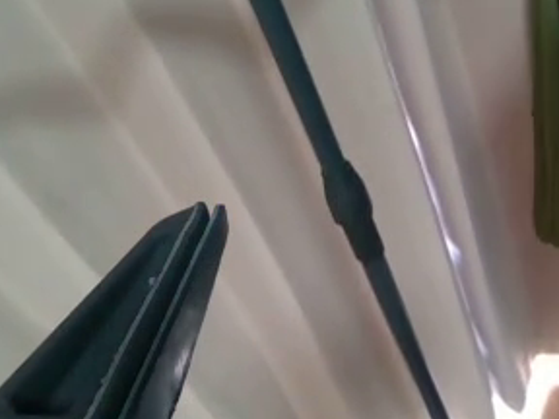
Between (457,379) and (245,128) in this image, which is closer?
(245,128)

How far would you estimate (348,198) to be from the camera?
0.362 m

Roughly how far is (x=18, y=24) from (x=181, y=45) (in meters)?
0.123

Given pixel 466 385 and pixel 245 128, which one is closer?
pixel 245 128

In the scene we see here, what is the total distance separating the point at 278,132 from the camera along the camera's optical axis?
656 millimetres

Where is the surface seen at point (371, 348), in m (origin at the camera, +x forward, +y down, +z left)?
(0.856, 0.192, -0.128)

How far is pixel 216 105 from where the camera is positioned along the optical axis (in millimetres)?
622

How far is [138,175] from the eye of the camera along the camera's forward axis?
2.101 feet

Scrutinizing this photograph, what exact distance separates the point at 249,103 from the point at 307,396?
43.0 centimetres

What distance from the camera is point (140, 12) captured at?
56.7 cm

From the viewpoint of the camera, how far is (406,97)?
659mm

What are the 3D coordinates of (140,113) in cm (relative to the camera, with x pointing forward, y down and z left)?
(61.0, -8.6, 12.0)

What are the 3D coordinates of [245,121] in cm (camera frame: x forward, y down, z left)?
(63.8, -8.5, 2.9)

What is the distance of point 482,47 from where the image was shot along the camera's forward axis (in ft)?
2.138

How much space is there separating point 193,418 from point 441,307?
13.79 inches

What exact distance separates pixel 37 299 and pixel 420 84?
442 millimetres

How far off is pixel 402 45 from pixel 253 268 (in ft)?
0.958

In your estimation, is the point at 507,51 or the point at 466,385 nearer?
the point at 507,51

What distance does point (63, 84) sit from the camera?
58.3 cm

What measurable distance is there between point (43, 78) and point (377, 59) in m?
0.296

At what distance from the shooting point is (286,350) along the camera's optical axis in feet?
2.635
